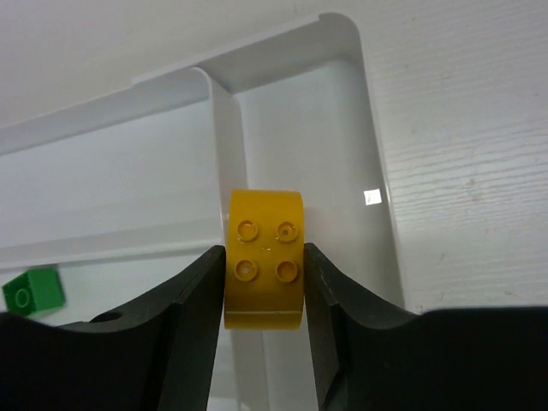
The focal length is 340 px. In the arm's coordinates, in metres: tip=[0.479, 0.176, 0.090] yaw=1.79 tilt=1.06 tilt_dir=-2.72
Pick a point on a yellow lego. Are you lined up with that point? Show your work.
Yellow lego: at (264, 270)
Where the gripper would land if lowered straight down: (263, 251)
Offset right in the image ≈ 0.003 m
Offset up in the image ≈ -0.008 m
Image right, in the arm's axes = (cos(yaw), sin(yaw)) = (cos(1.79), sin(1.79)) = (-0.217, 0.976)
Image up, in the arm's axes = (-sin(yaw), cos(yaw)) = (-0.976, -0.217)
Move = offset right * image right + offset up * image up = 0.003 * (-0.217, 0.976) + (-0.008) * (-0.976, -0.217) = (0.007, 0.005) m
Target = tip + move = (0.479, 0.176) + (0.007, 0.005) = (0.486, 0.181) m
Length of the move = sqrt(0.007^2 + 0.005^2) = 0.009 m
Lined up (within 0.02 m)? 0.009 < 0.02, so yes
